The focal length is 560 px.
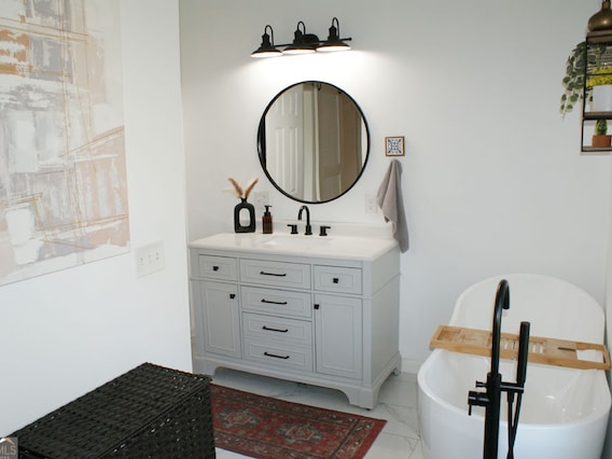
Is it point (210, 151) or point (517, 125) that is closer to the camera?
point (517, 125)

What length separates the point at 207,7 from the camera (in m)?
3.99

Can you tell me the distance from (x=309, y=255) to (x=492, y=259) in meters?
1.11

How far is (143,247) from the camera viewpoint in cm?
203

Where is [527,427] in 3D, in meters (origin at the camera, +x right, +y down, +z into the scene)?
(0.71, 0.64, 1.82)

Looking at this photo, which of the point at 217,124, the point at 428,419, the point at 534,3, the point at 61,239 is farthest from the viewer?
the point at 217,124

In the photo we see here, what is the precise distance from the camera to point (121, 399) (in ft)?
5.22

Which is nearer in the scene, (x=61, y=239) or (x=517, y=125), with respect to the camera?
(x=61, y=239)

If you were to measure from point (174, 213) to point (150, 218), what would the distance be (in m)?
0.14

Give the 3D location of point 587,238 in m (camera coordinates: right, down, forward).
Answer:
(1.57, 0.05, 3.16)

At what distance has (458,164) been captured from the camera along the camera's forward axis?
340cm

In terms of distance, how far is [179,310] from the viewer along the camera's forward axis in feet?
7.33

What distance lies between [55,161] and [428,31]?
2464mm

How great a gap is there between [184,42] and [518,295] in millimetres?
2883

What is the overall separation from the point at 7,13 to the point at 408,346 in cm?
299

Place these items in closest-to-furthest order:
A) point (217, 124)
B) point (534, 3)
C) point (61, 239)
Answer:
point (61, 239), point (534, 3), point (217, 124)

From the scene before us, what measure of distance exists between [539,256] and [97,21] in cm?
265

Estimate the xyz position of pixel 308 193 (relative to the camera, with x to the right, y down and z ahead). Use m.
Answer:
(0.02, -0.25, 3.83)

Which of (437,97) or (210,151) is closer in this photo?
(437,97)

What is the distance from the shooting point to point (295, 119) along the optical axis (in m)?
3.81

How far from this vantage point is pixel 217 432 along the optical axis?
3016 millimetres

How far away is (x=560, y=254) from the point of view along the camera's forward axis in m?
3.23

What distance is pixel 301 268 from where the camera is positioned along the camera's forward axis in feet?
10.8
